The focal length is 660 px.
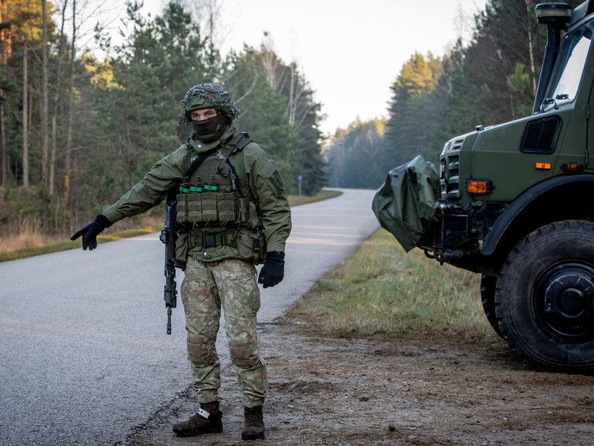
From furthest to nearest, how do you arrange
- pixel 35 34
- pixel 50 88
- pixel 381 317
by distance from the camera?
1. pixel 35 34
2. pixel 50 88
3. pixel 381 317

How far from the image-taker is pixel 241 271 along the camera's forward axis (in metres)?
3.91

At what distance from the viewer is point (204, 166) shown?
403 cm

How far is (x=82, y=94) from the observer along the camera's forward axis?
43797 millimetres

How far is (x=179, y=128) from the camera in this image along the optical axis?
1149 inches

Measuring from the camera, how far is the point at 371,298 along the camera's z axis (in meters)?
8.76

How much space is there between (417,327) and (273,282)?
12.2 ft

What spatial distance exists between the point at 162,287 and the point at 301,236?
975 cm

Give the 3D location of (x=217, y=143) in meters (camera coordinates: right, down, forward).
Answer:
(-0.48, -0.48, 4.00)

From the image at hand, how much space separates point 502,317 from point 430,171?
1378 millimetres

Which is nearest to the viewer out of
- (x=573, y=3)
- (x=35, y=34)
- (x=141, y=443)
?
(x=141, y=443)

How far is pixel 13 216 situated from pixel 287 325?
12.8 meters

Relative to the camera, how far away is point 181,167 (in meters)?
4.10

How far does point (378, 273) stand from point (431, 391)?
6618mm

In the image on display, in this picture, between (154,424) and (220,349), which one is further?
(220,349)

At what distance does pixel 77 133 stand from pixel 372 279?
17174 mm

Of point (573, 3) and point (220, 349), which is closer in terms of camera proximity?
point (220, 349)

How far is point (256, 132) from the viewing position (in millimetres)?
42846

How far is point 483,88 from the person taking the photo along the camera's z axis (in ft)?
76.9

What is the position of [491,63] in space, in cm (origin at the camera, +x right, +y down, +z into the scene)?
(875, -718, 2986)

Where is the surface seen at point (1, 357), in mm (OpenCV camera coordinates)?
(-2534, 1152, 5645)

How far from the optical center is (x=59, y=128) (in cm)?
2463
